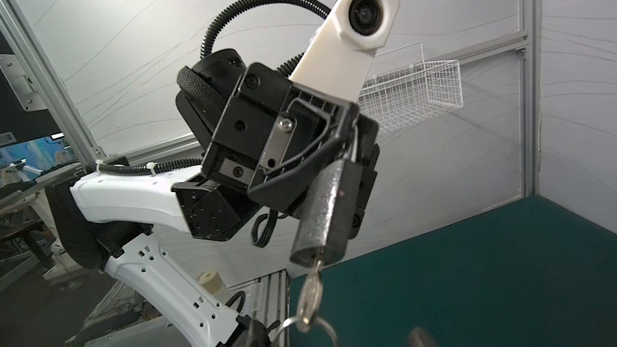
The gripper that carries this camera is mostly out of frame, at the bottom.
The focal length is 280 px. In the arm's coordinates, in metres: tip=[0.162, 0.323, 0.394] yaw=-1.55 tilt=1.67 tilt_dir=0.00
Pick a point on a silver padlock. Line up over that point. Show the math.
Silver padlock: pixel (322, 210)
Going straight down, the gripper lands at: (331, 345)
Gap right in the image ~ 0.006 m, after correcting for the viewing angle (in raw pixels, the point is left of the landing spot)
Gap up in the image ~ 0.010 m
Image right, in the arm's axes = (cos(yaw), sin(yaw)) = (cos(-1.55), sin(-1.55)) = (0.021, -1.000)
Image up, in the arm's axes = (-sin(yaw), cos(yaw)) = (1.000, 0.021)
Move = gap right * image right + gap up * image up = 0.006 * (0.021, -1.000) + 0.010 * (1.000, 0.021) = (0.010, -0.006) m
New position = tip + move = (0.162, 0.323) + (0.010, -0.006) = (0.172, 0.317) m
Length of the move = sqrt(0.010**2 + (-0.006)**2) = 0.012 m
Lined up to begin with (within 0.02 m)? 0.012 < 0.02, so yes
